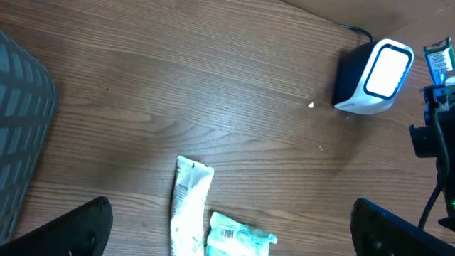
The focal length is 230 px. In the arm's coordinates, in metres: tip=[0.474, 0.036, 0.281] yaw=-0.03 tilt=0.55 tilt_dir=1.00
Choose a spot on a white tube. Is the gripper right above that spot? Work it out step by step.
White tube: at (195, 173)
Where the gripper would land: (173, 150)
Gap right in the image ≈ 0.028 m
Gap up in the image ≈ -0.030 m
Image right, in the arm's axes = (cos(yaw), sin(yaw)) = (cos(-0.03), sin(-0.03)) = (1.000, -0.030)
Image up, in the arm's axes = (-sin(yaw), cos(yaw)) = (0.030, 1.000)
Move = gap right · image right + gap up · image up = 0.028 · (1.000, -0.030) + (-0.030) · (0.030, 1.000) = (0.027, -0.031) m
Target = tip + move = (0.474, 0.036) + (0.027, -0.031) = (0.501, 0.005) m
Length of the move = √(0.027² + (-0.031)²) = 0.041 m
Lined up (within 0.02 m)? 0.041 ≥ 0.02, so no
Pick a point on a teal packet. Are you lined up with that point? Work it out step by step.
Teal packet: at (236, 239)
Where the gripper would land: (173, 150)
Gap right in the image ≈ 0.093 m
Gap up in the image ≈ -0.135 m
Image right, in the arm's axes = (cos(yaw), sin(yaw)) = (cos(-0.03), sin(-0.03)) = (1.000, -0.030)
Image up, in the arm's axes = (-sin(yaw), cos(yaw)) = (0.030, 1.000)
Move = gap right · image right + gap up · image up = 0.093 · (1.000, -0.030) + (-0.135) · (0.030, 1.000) = (0.089, -0.138) m
Target = tip + move = (0.474, 0.036) + (0.089, -0.138) = (0.563, -0.102) m
Length of the move = √(0.089² + (-0.138)²) = 0.164 m
Lined up (within 0.02 m)? 0.164 ≥ 0.02, so no
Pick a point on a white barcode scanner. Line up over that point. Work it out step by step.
White barcode scanner: at (375, 67)
Where the gripper would land: (173, 150)
Gap right in the image ≈ 0.319 m
Gap up in the image ≈ 0.142 m
Image right, in the arm's axes = (cos(yaw), sin(yaw)) = (cos(-0.03), sin(-0.03)) = (1.000, -0.030)
Image up, in the arm's axes = (-sin(yaw), cos(yaw)) = (0.030, 1.000)
Move = gap right · image right + gap up · image up = 0.319 · (1.000, -0.030) + 0.142 · (0.030, 1.000) = (0.323, 0.132) m
Target = tip + move = (0.474, 0.036) + (0.323, 0.132) = (0.797, 0.168) m
Length of the move = √(0.323² + 0.132²) = 0.349 m
Lined up before the move (within 0.02 m)? 0.349 ≥ 0.02, so no
